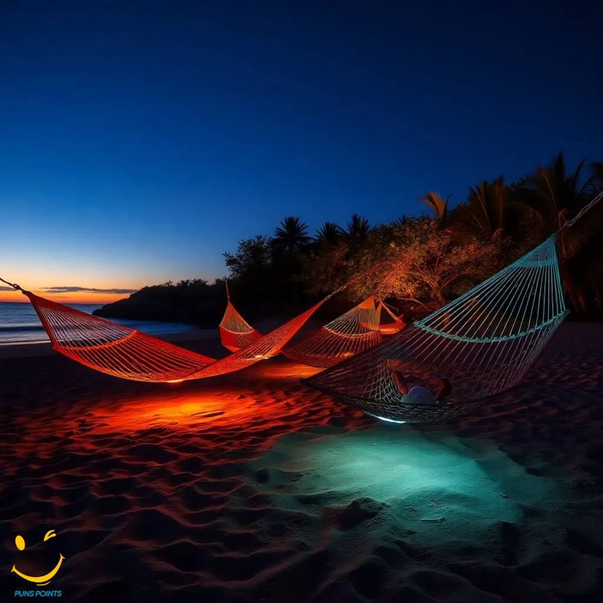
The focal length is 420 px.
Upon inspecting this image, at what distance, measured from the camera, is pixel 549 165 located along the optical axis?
10633mm

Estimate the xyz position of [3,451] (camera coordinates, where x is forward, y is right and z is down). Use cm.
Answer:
(213, -151, 76)

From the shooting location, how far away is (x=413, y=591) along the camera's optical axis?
102 centimetres

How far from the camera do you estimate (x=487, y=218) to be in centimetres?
1051

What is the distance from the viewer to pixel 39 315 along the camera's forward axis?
110 inches

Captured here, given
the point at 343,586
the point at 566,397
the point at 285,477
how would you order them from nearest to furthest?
the point at 343,586
the point at 285,477
the point at 566,397

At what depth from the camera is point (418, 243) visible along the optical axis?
6.39m

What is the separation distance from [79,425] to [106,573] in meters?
1.69

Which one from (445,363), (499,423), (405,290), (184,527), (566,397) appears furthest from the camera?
(405,290)

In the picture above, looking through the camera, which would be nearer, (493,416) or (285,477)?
(285,477)

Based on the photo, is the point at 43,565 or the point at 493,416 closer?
the point at 43,565

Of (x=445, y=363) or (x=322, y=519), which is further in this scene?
(x=445, y=363)

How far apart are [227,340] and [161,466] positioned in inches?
134

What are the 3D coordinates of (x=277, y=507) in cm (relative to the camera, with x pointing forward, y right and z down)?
(146, -8, 71)

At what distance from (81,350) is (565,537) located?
305 centimetres

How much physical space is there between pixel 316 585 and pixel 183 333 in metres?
9.83

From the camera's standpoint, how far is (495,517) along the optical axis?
1.36 m

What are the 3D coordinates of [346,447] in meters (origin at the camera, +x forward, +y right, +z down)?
(2.01, 0.21, 0.70)

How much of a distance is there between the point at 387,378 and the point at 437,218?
22.4 ft

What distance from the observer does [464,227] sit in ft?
36.0

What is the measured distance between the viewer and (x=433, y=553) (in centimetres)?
119

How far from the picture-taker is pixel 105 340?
3996 mm

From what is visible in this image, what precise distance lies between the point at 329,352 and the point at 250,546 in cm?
353
